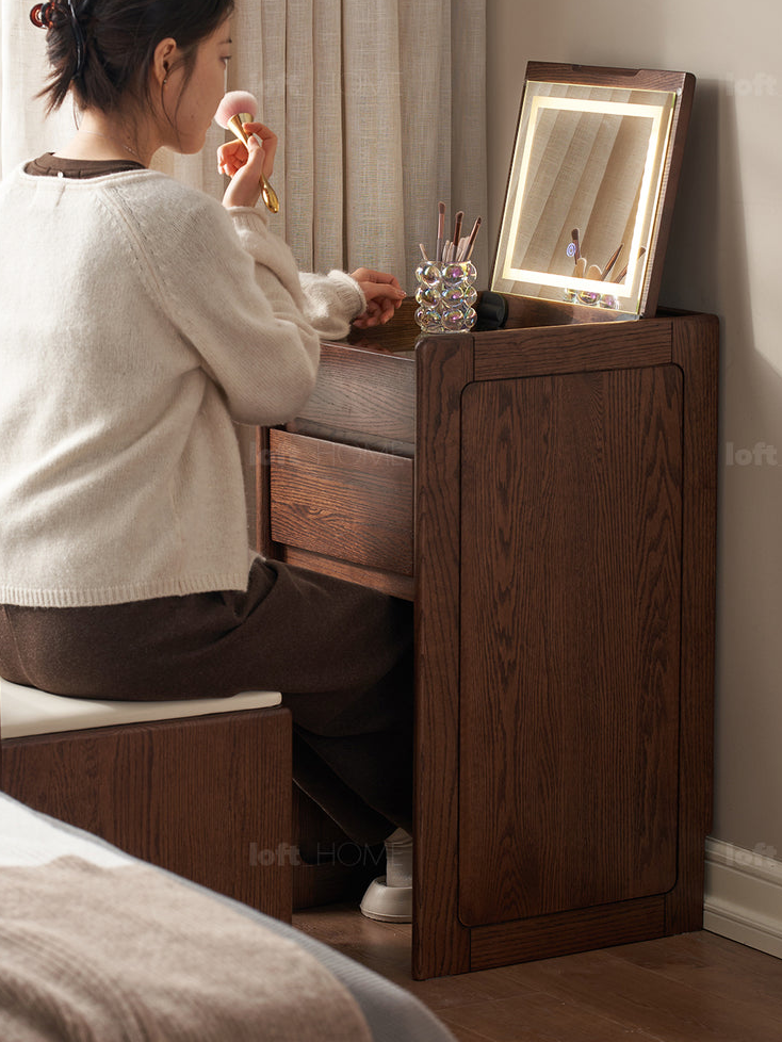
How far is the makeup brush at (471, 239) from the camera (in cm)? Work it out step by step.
Opposite edges: (480, 217), (464, 261)
Real span parallel to the image plane ≈ 6.9 cm
Apparent span = √((480 - 464)² + (261 - 217)²) = 47 px
Focal length ≈ 3100 px
Depth = focal length · real span / apparent span = 3100 · 6.9 / 47 = 455.1 cm
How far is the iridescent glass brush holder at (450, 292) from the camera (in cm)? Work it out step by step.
Opposite edges: (446, 261), (446, 332)
Real span parallel to the image plane ≈ 10.3 cm
Apparent span = 332 - 261 = 71 px
Depth = focal length · real span / apparent span = 3100 · 10.3 / 71 = 449.7 cm
